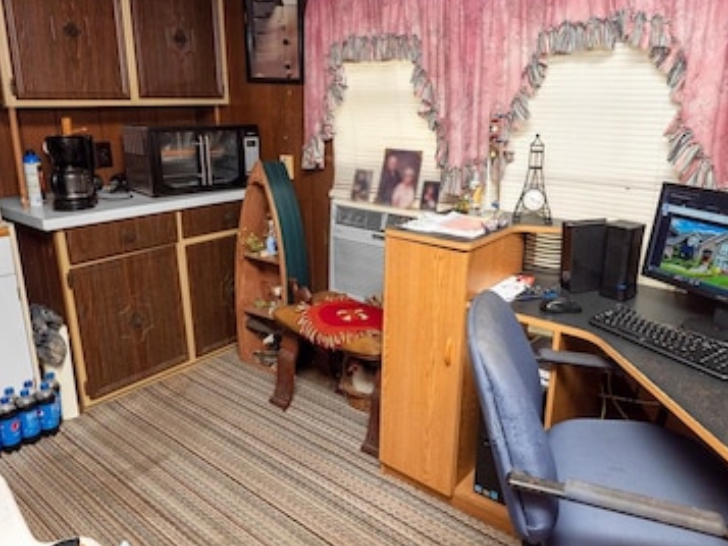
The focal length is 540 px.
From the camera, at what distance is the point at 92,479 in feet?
7.65

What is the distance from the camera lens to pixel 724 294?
153 cm

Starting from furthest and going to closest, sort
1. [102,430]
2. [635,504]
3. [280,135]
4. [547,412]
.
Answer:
1. [280,135]
2. [102,430]
3. [547,412]
4. [635,504]

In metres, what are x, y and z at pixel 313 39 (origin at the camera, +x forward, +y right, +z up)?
(2.75, -0.25, 1.22)

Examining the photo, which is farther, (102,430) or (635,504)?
(102,430)

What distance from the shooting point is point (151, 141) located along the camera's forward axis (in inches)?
111

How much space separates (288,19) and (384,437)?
7.25 feet

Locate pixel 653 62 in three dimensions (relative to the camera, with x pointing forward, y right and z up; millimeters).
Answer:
(1818, 1046, 762)

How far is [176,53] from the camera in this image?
10.2 feet

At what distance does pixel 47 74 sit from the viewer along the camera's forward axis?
269 cm

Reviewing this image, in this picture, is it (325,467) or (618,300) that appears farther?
(325,467)

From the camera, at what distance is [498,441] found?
1114 millimetres

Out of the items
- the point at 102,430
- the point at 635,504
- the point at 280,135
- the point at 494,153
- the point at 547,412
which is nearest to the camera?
the point at 635,504

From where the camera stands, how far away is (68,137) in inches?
105

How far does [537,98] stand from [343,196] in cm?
117

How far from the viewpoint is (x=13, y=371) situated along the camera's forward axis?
2564 millimetres

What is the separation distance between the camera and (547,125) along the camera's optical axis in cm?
212

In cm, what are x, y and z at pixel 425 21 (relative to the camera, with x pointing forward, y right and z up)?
(232, 28, 113)

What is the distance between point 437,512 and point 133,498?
3.78ft

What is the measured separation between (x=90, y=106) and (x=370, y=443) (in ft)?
7.52

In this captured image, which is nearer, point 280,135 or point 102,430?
point 102,430

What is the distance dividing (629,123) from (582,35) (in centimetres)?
37

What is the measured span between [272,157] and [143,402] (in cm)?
150
